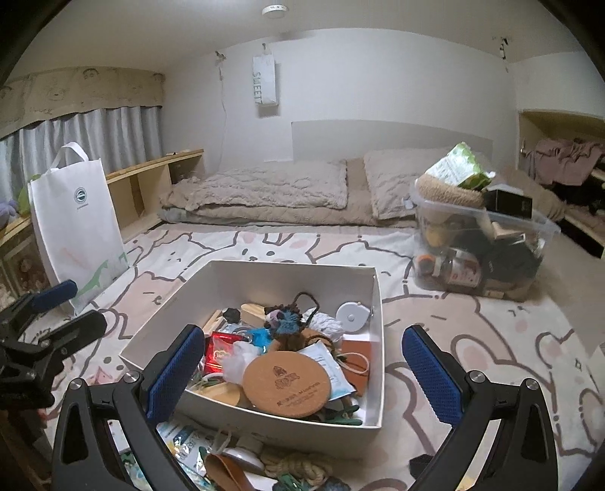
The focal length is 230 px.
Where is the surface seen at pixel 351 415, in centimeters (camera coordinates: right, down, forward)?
(5.7, 19.4, 23.8)

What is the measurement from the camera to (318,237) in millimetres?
718

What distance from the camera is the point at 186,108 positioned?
3.532 ft

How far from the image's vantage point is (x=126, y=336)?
1.210 ft

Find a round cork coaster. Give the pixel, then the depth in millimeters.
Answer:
(286,383), 224 millimeters

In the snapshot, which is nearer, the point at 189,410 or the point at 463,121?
the point at 189,410

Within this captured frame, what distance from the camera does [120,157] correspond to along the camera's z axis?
882 mm

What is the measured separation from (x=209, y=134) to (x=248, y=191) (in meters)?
0.649

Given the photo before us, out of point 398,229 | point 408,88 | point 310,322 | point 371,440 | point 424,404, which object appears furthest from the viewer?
point 408,88

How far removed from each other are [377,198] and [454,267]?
1.518 feet

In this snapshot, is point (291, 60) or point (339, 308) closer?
point (339, 308)

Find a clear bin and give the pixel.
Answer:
(480, 249)

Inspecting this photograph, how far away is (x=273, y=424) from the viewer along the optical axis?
16.3 cm

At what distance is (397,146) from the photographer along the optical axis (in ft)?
3.386

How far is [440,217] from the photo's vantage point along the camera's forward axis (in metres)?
0.415

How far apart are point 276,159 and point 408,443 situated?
1296 mm

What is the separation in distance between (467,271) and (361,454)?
41.5cm

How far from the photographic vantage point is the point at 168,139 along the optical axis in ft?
3.909

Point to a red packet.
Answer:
(217,353)

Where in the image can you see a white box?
(378,302)

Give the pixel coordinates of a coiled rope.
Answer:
[295, 462]

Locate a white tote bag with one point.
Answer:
(79, 230)

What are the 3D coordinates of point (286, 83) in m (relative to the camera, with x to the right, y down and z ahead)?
(-0.099, -0.920, 0.961)
